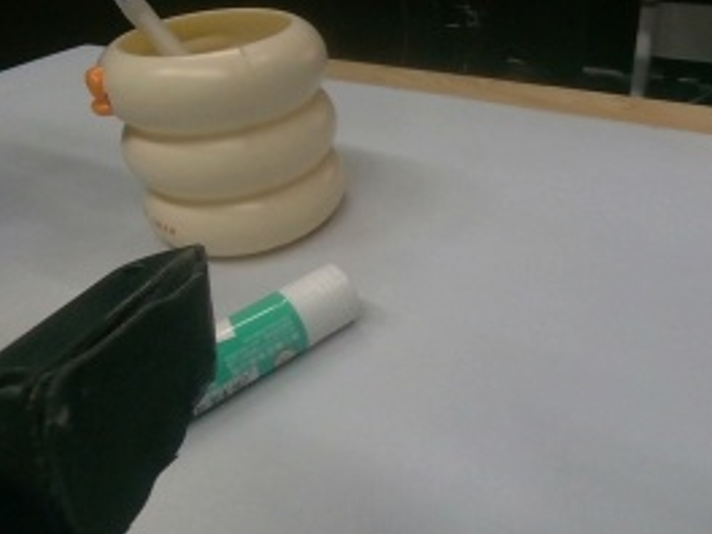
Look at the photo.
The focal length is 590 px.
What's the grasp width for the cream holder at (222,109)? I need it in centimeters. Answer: 9.5 cm
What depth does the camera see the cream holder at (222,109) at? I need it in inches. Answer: 9.5 in
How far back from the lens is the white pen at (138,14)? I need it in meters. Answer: 0.277 m
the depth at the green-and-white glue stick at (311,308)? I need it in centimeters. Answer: 22.5 cm
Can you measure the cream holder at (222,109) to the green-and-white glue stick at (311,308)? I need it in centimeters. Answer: 9.2 cm
